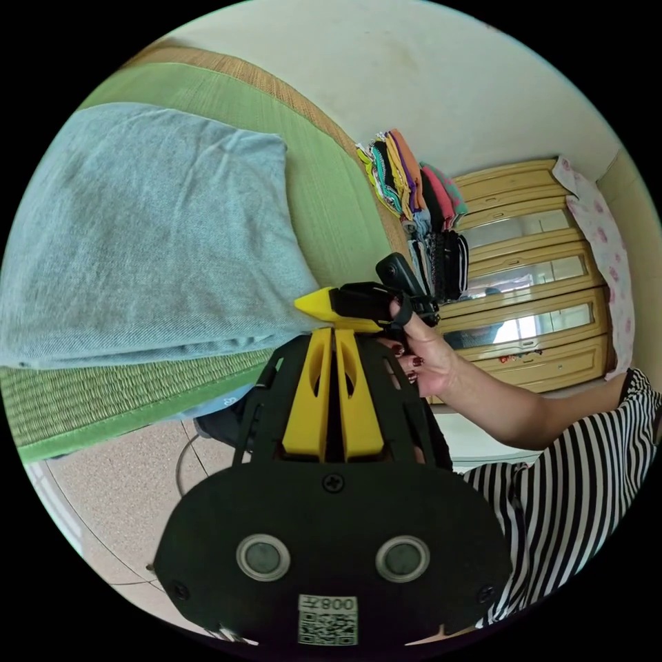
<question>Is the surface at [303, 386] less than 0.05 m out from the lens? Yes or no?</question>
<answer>No</answer>
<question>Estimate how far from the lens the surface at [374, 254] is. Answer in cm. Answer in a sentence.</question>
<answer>The distance between the lens and the surface at [374, 254] is 39.1 cm.</answer>
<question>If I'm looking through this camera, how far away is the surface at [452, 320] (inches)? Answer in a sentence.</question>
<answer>The camera sees the surface at [452, 320] at a depth of 39.8 in.</answer>
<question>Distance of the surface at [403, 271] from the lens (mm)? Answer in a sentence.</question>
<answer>The surface at [403, 271] has a depth from the camera of 215 mm.</answer>
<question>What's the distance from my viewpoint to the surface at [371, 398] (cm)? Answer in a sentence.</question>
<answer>Seen from the camera, the surface at [371, 398] lies at a depth of 8.0 cm.</answer>
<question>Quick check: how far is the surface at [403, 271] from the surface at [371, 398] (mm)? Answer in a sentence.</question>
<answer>Taking depth into account, the surface at [403, 271] and the surface at [371, 398] are 184 mm apart.</answer>
